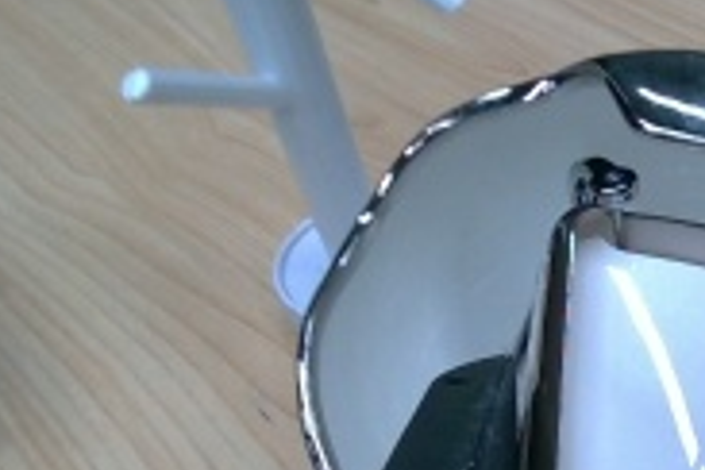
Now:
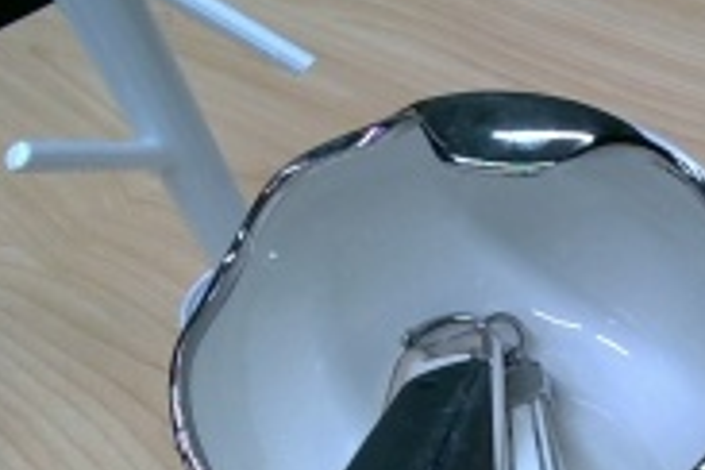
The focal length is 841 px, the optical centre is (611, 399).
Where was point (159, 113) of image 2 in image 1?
[284, 49]
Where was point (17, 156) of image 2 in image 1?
[134, 85]
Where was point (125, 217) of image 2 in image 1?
[213, 155]
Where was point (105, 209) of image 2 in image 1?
[192, 145]
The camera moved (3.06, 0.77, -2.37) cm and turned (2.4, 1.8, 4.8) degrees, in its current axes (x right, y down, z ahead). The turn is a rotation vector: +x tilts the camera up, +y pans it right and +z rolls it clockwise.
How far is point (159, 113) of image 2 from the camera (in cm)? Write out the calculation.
Same point in image 1: (284, 49)
Lens distortion: small
Corrected for the turn = (284, 49) rotated by (-2.4, -1.8, -4.8) degrees = (232, 115)
Disparity in x = 232 - 159 = 73 px
Pixels from centre = 232 - 611 = -379 px
Depth = (focal length × move right - pixels from centre × move ahead) / disparity = (841 × 3.06 - (-379) × (-2.37)) / 73 = (2573.46 - 898.23) / 73 = 1675.23 / 73 = 22.9 cm
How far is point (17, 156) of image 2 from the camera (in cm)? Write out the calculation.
Same point in image 1: (134, 85)
Lens distortion: small
Corrected for the turn = (134, 85) rotated by (-2.4, -1.8, -4.8) degrees = (82, 161)
Disparity in x = 82 - 17 = 65 px
Pixels from centre = 82 - 611 = -529 px
Depth = (focal length × move right - pixels from centre × move ahead) / disparity = (841 × 3.06 - (-529) × (-2.37)) / 65 = (2573.46 - 1253.73) / 65 = 1319.73 / 65 = 20.3 cm
